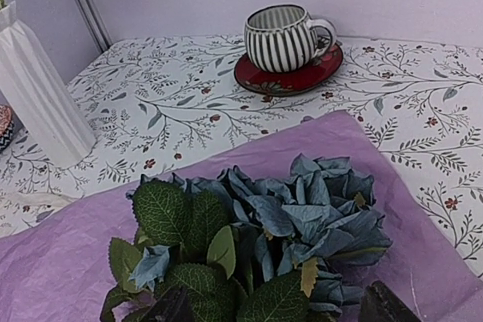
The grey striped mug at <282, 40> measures 12.0 centimeters across.
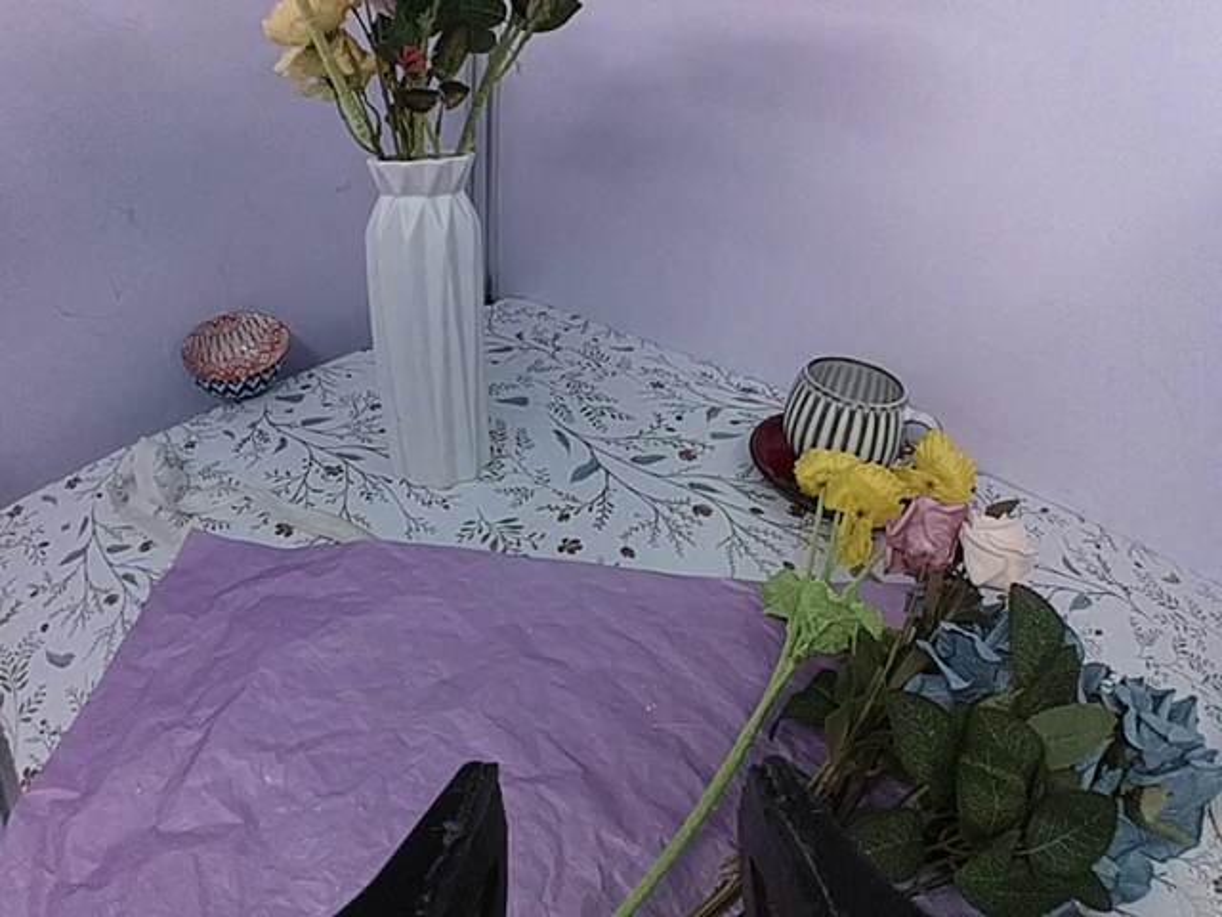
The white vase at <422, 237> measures 7.5 centimeters across.
